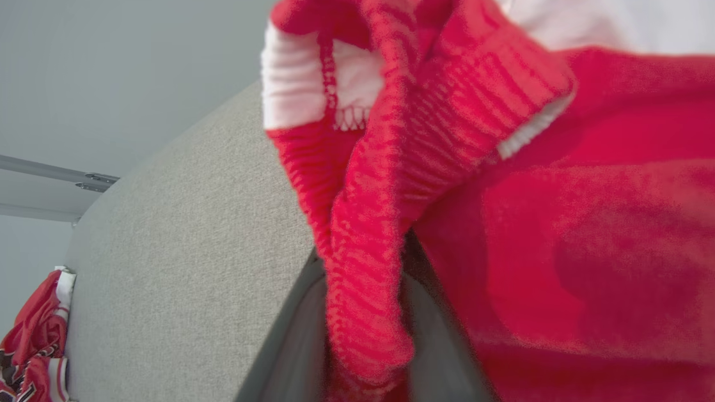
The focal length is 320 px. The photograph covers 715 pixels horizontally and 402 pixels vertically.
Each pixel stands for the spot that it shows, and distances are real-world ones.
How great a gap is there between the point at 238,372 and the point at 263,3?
50.8 cm

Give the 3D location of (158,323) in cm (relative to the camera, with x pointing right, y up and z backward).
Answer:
(-17.3, -10.7, -27.5)

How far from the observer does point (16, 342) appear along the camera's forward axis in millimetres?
368

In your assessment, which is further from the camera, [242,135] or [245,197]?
[242,135]

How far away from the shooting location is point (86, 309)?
37.4 centimetres

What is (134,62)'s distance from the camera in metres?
0.556

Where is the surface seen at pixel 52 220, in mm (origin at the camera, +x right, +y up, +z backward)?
(-811, -54, -811)

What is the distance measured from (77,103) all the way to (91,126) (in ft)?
0.287

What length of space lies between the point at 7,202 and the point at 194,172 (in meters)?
0.836

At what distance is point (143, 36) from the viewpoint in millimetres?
506

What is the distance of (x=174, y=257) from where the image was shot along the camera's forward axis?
0.286 metres

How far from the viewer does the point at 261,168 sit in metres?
0.250

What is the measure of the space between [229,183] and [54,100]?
64.3 cm

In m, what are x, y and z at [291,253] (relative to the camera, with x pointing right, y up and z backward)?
(-0.043, -0.034, -0.208)

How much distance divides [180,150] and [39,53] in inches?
16.77

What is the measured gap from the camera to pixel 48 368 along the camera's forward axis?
0.360 metres

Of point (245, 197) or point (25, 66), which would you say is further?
point (25, 66)

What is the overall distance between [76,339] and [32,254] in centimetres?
59.7

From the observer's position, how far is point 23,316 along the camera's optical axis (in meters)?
0.388

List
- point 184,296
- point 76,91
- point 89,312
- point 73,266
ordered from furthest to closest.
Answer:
point 76,91 > point 73,266 > point 89,312 > point 184,296

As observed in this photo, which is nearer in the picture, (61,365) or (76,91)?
(61,365)

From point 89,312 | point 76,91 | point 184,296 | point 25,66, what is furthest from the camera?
point 76,91

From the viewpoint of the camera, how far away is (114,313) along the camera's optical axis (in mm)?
328
